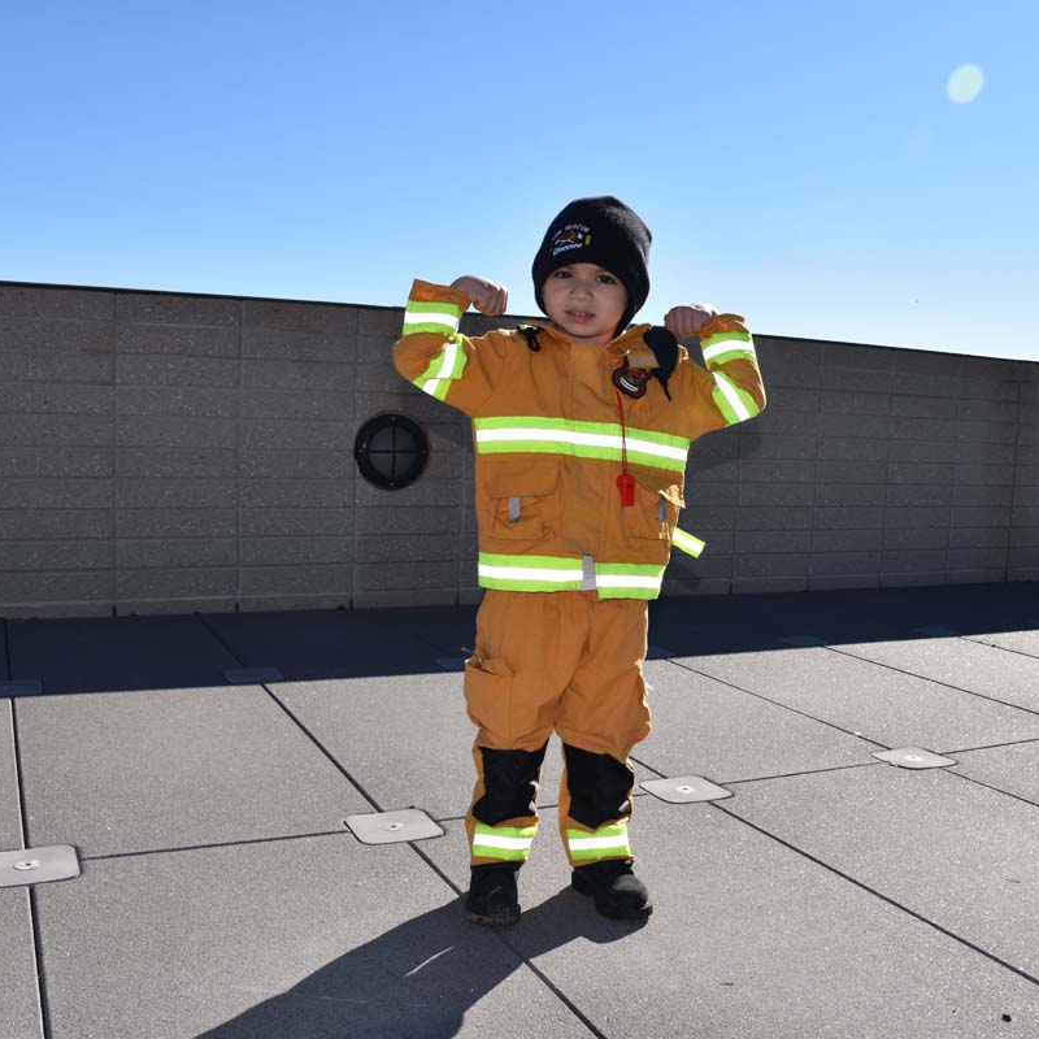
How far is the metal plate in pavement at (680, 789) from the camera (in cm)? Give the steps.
Endpoints: (640, 785), (732, 793)
Physical size ≈ 30.5 cm
Size in pixels = √((732 − 640)² + (793 − 785)²) = 92 px
Focal length ≈ 1170 px
Distance from the camera = focal length × physical size / size in pixels = 1170 × 30.5 / 92 = 387.9 cm
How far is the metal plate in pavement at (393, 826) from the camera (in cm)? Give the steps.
Endpoints: (350, 833), (436, 822)
Physical size ≈ 25.4 cm
Size in pixels = √((436 − 350)² + (833 − 822)²) = 87 px
Distance from the camera = focal length × physical size / size in pixels = 1170 × 25.4 / 87 = 341.6 cm
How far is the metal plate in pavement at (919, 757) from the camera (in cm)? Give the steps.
Endpoints: (875, 758), (952, 759)
Physical size ≈ 28.5 cm
Size in pixels = √((952 − 875)² + (759 − 758)²) = 77 px
Distance from the camera = focal length × physical size / size in pixels = 1170 × 28.5 / 77 = 433.1 cm
